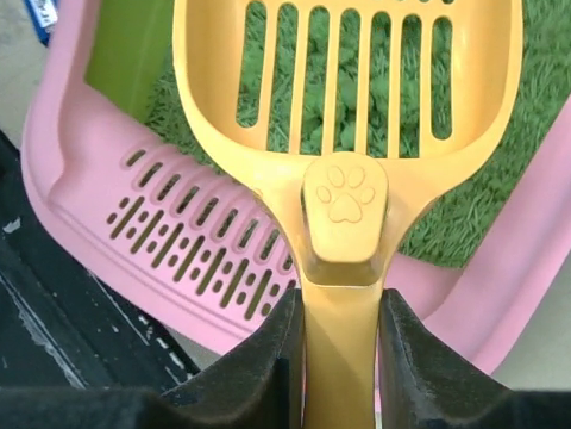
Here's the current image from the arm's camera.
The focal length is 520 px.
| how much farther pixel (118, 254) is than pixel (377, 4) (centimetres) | 8 |
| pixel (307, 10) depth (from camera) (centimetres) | 18 |
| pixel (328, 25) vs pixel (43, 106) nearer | pixel (328, 25) |
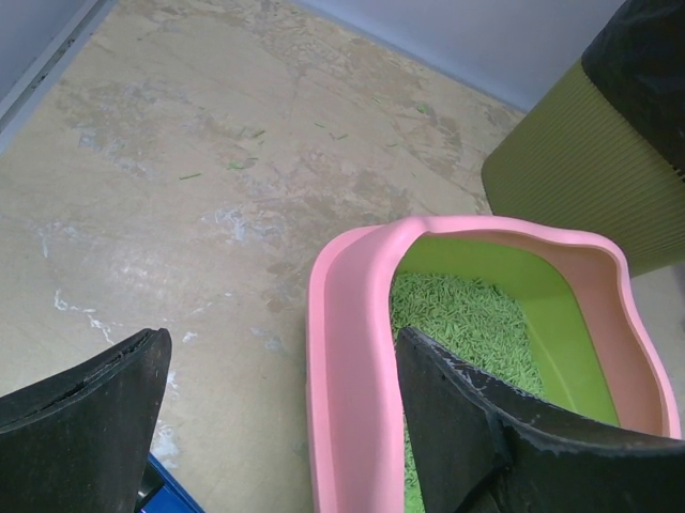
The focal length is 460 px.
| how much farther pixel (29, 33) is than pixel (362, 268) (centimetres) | 13 |
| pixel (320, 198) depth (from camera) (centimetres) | 49 |
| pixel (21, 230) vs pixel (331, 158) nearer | pixel (21, 230) |
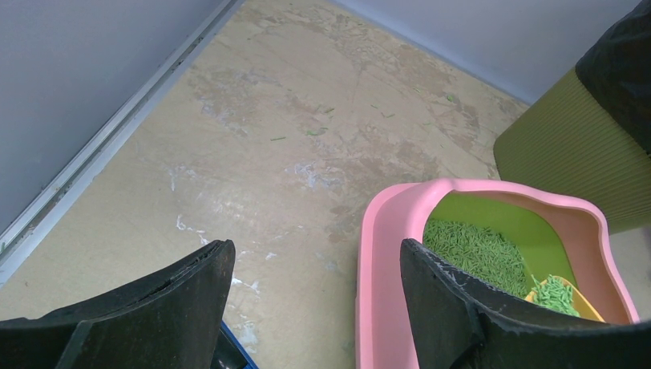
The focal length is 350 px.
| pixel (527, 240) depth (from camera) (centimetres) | 45 |
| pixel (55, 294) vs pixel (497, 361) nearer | pixel (497, 361) |
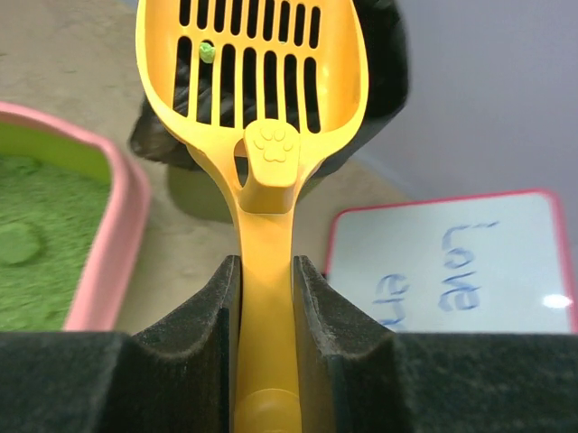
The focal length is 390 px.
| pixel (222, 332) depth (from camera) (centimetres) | 9 |
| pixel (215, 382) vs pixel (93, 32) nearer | pixel (215, 382) |
